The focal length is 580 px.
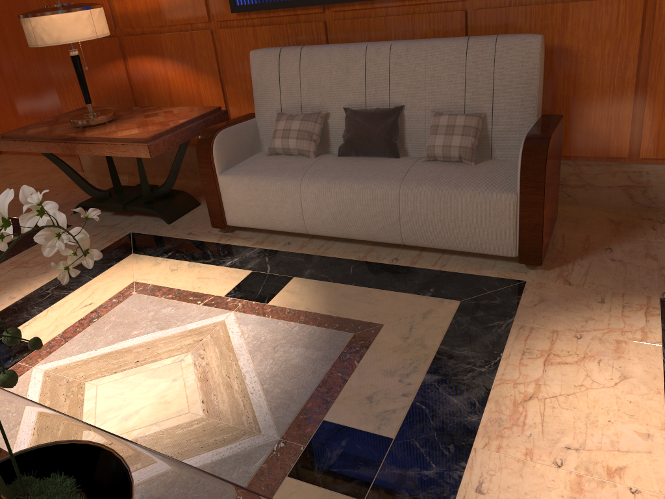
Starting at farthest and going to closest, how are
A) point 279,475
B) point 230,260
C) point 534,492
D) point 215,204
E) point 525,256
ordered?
point 215,204 → point 230,260 → point 525,256 → point 279,475 → point 534,492

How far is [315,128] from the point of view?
308 cm

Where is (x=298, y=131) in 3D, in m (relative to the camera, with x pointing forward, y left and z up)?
(3.08, 0.18, 0.51)

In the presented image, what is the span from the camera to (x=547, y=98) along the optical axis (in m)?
2.91

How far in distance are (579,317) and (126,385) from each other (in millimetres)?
1728

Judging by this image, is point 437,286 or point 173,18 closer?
point 437,286

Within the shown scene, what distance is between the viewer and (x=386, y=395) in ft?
6.34

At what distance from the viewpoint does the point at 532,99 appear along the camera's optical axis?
2.66 metres

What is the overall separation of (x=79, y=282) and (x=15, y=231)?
1.10 metres

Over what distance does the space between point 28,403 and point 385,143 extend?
2.03 metres

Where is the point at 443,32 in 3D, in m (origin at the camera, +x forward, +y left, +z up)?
(2.99, -0.58, 1.01)

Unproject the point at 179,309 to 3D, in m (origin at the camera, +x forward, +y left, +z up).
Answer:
(2.59, 0.69, -0.37)

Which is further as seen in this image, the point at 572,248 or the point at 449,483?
the point at 572,248

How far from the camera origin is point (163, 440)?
186cm

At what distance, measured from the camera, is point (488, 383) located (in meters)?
1.93

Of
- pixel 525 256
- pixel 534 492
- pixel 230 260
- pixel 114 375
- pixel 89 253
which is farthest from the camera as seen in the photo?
pixel 230 260

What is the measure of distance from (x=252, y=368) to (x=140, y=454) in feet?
3.29

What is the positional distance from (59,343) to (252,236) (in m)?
1.14

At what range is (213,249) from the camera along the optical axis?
312 centimetres

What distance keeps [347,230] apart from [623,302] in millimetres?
1259

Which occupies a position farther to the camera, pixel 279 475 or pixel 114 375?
pixel 114 375

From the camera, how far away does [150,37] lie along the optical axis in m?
3.83

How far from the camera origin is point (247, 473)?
1.70 meters
